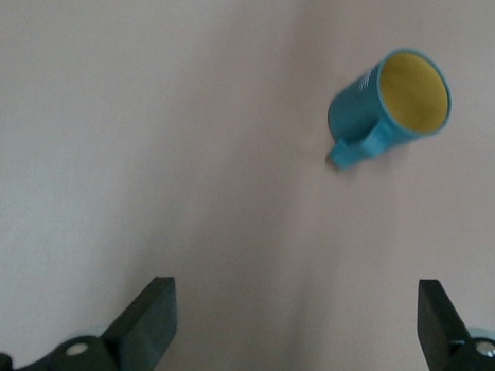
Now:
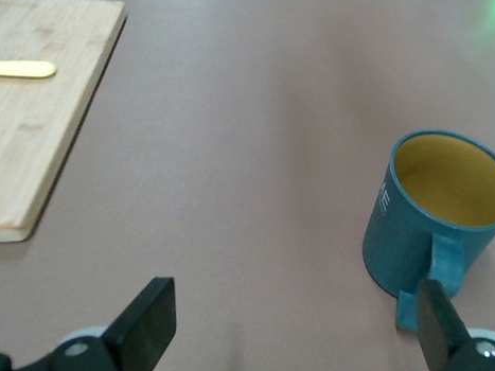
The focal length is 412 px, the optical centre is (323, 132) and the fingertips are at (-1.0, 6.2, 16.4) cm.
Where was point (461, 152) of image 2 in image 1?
[430, 77]
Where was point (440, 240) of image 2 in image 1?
[382, 124]
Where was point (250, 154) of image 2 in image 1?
out of view
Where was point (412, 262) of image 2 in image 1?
[358, 127]
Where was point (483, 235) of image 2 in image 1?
[408, 137]
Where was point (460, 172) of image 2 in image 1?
[422, 90]
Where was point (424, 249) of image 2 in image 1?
[369, 124]
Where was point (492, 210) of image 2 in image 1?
[424, 124]
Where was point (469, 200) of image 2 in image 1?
[415, 110]
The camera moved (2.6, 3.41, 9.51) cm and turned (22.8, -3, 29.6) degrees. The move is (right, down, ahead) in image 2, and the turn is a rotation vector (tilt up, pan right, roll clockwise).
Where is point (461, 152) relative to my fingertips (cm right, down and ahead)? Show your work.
Match in image 1: (430, 77)
Lens distortion: small
Without the rotation = (430, 77) rotated by (-22.8, 3, -29.6) degrees = (453, 184)
Shift in y = 184 - 152 = 32 px
Pixels from centre = 184 - 132 = 52 px
Depth = (focal length * move down - pixels from centre * move ahead) / shift = (412 * 3.41 - 52 * 9.51) / 32 = (1404.92 - 494.52) / 32 = 910.4 / 32 = 28.4 cm
Right of the camera = (x - centre x) * depth / focal length = (461 - 323) * 28.4 / 412 = 9.5 cm
Down from the camera = (y - centre y) * depth / focal length = (152 - 132) * 28.4 / 412 = 1.4 cm
Offset = (right, down, depth) - fingertips = (9.5, 1.4, 28.4) - (-1.0, 6.2, 16.4) = (10.5, -4.8, 12.0) cm
Would closing now pinch that exact spot? no
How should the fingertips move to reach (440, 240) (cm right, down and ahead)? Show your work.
Match in image 1: (382, 124)
Lens distortion: small, but there's too little parallax to triangulate reliably
Estimated depth ≈ 22.6 cm
Right of the camera = (x - centre x) * depth / focal length = (440 - 323) * 22.6 / 412 = 6.4 cm
Down from the camera = (y - centre y) * depth / focal length = (240 - 132) * 22.6 / 412 = 5.9 cm
Offset = (right, down, depth) - fingertips = (6.4, 5.9, 22.6) - (-1.0, 6.2, 16.4) = (7.4, -0.3, 6.2) cm
Would closing now pinch that exact spot? no
